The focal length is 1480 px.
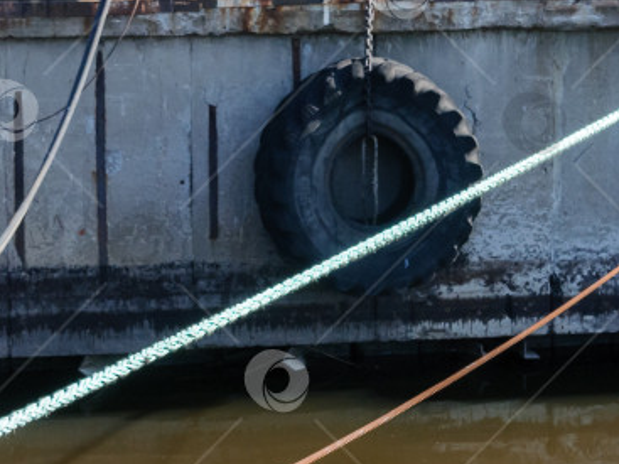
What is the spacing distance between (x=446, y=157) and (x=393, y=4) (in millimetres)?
855

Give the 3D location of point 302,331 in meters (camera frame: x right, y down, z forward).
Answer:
(-0.04, 0.53, 7.91)

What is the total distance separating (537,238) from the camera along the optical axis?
26.3ft

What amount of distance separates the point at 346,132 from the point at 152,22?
1151 millimetres

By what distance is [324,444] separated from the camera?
7042mm

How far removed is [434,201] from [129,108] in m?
1.67

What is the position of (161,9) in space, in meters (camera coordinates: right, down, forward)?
(-0.76, -1.14, 7.68)

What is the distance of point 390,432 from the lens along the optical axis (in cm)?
724

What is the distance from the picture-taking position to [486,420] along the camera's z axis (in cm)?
744

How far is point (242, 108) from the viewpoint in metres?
7.83

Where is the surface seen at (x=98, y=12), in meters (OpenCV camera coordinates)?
(-1.06, -1.10, 7.51)

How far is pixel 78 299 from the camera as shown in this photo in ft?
25.7

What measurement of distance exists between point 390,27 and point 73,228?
197 centimetres

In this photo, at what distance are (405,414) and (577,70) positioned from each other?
2.09m

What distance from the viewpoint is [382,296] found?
7.84 metres

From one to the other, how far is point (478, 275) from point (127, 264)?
188 cm

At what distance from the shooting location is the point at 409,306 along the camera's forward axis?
793 cm

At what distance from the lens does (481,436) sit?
23.8 feet
